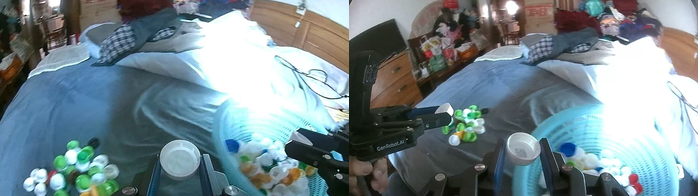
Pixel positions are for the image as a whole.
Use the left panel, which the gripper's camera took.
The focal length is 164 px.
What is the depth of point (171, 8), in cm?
107.4
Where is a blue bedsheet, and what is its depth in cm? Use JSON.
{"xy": [71, 104], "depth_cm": 47.0}
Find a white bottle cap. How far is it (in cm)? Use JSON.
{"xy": [179, 162], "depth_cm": 11.3}
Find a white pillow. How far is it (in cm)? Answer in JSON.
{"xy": [204, 63], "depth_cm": 69.3}
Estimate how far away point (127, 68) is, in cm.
71.6
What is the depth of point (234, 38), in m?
0.97
